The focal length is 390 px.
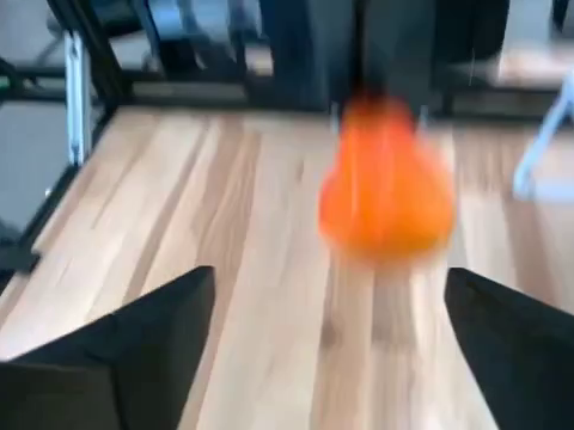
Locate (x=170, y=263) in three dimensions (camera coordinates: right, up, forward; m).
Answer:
(-0.118, -0.049, 0.393)

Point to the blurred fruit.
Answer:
(386, 196)

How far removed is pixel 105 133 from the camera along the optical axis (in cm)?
52.3

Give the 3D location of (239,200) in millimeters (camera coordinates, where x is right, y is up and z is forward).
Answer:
(-53, 17, 436)

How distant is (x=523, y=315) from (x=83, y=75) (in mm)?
538

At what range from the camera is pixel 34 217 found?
44.1 centimetres

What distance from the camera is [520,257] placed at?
1.199 ft

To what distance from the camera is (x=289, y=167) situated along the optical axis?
45.9 cm

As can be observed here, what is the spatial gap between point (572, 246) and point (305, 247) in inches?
10.23

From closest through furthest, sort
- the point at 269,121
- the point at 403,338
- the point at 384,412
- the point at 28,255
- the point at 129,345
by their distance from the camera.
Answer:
the point at 129,345, the point at 384,412, the point at 403,338, the point at 28,255, the point at 269,121

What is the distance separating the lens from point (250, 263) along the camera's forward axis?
38.6cm

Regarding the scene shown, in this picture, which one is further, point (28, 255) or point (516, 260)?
point (28, 255)

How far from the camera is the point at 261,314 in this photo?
0.353 meters

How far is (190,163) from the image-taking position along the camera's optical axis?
477 millimetres

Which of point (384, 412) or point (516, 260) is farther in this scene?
point (516, 260)

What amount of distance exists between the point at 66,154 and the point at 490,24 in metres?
0.513

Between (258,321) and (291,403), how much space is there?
74mm

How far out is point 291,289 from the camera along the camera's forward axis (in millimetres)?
366
